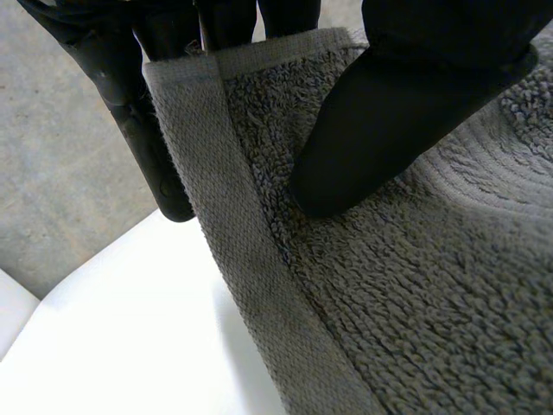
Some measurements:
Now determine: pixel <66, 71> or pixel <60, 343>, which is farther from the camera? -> pixel <66, 71>
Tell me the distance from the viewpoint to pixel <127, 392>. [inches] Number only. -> 10.0
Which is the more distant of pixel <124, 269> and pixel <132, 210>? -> pixel <132, 210>
